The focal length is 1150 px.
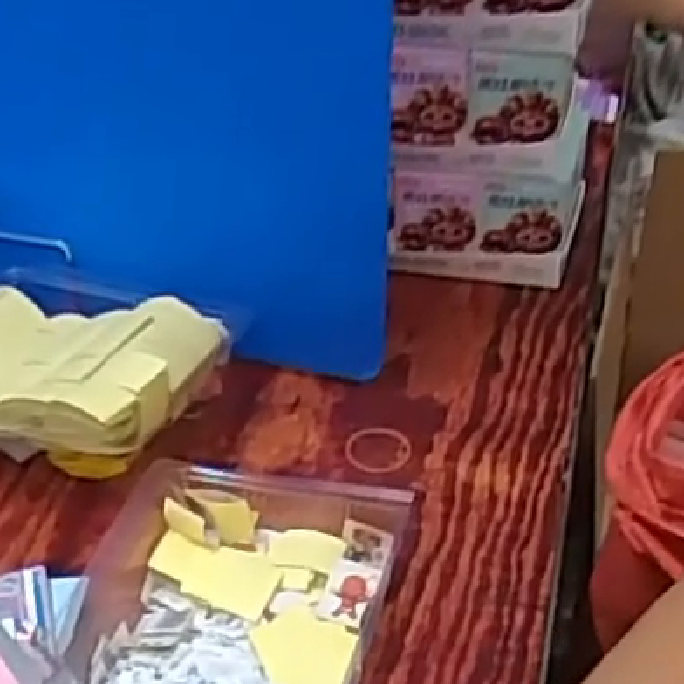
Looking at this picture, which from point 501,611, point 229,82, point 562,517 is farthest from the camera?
point 229,82

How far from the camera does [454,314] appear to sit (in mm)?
917

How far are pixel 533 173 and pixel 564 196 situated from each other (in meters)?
0.037

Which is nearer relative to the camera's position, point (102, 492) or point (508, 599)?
point (508, 599)

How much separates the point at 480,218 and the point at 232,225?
1.469 ft

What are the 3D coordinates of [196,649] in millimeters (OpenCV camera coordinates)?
(-79, 168, 606)

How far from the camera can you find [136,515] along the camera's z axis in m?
0.663

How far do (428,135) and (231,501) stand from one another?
1.149ft

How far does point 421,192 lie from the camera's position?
0.916 meters

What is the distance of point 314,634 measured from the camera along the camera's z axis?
24.16 inches

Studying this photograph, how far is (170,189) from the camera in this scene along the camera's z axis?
1.226m

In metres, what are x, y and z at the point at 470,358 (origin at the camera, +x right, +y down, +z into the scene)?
(0.093, 0.015, 0.851)

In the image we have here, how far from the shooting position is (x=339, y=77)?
3.701ft

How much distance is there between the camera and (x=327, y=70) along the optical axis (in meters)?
1.108

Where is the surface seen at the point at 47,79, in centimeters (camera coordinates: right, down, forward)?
(-26.0, -22.6, 104.9)

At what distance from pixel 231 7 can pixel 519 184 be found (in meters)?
0.284

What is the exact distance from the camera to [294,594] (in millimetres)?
634

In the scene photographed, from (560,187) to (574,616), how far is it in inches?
13.38

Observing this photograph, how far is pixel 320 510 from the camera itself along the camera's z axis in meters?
0.671

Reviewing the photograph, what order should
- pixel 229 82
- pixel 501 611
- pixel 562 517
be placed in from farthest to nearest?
1. pixel 229 82
2. pixel 562 517
3. pixel 501 611

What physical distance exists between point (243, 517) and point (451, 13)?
377 mm

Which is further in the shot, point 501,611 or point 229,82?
point 229,82

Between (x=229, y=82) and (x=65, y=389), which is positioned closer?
(x=65, y=389)
